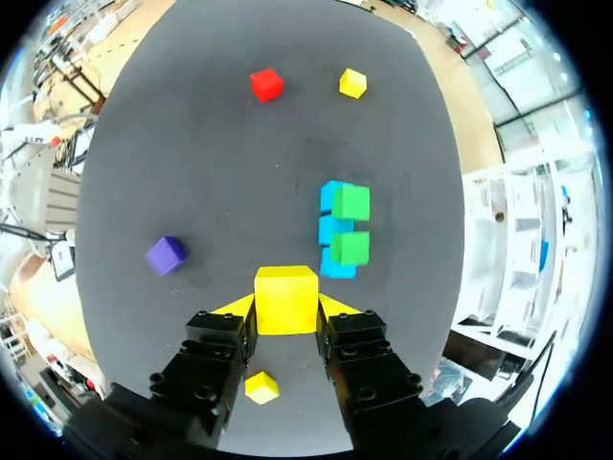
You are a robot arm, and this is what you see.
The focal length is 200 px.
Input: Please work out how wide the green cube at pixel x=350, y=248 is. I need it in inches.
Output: Around 1.4 in
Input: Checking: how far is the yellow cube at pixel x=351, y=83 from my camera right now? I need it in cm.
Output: Around 22.7 cm
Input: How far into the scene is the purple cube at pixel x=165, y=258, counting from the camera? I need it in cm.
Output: Around 17.0 cm
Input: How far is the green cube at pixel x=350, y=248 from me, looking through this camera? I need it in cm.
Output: Around 17.2 cm
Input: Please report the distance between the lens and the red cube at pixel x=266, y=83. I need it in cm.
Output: Around 19.9 cm
